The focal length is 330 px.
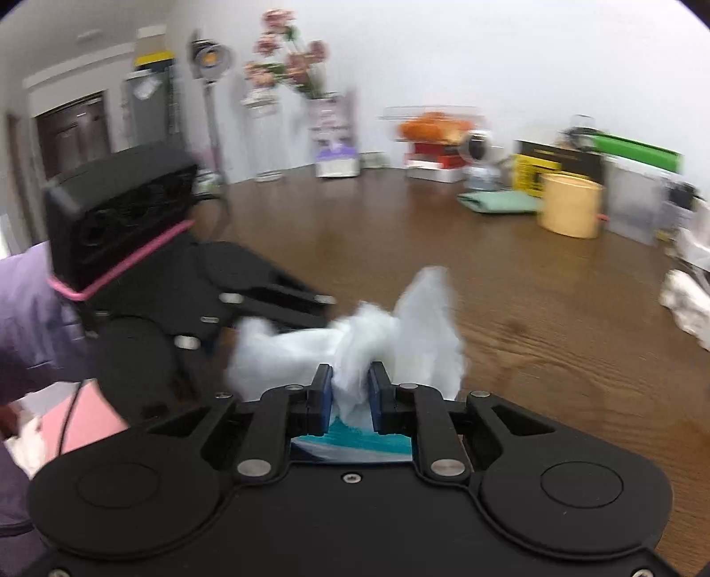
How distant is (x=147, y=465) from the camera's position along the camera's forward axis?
0.048 meters

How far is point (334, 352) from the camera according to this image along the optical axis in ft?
0.477

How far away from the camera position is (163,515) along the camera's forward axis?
0.036 metres

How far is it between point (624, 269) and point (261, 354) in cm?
39.8

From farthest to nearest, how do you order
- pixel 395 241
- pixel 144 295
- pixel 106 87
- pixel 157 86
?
1. pixel 106 87
2. pixel 157 86
3. pixel 395 241
4. pixel 144 295

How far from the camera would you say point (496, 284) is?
292 millimetres

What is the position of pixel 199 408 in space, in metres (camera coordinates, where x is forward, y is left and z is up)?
(0.081, 0.042, -0.032)

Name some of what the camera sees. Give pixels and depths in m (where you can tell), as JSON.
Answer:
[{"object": "tissue", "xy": [378, 337], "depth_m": 0.141}, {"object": "flower vase", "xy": [333, 128], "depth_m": 0.931}, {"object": "container", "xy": [356, 436]}]

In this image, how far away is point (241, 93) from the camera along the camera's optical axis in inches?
59.12

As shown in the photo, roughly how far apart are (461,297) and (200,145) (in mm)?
2550

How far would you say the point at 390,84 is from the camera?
2.648 feet

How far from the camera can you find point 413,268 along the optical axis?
332 mm

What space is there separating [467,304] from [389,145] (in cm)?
79.3

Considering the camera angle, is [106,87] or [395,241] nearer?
[395,241]

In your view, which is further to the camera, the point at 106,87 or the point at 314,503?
the point at 106,87

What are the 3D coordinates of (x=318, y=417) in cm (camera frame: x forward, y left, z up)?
(9.5, 1.0, -3.7)

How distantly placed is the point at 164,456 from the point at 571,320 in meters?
0.283

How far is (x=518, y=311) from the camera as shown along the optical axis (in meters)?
0.250
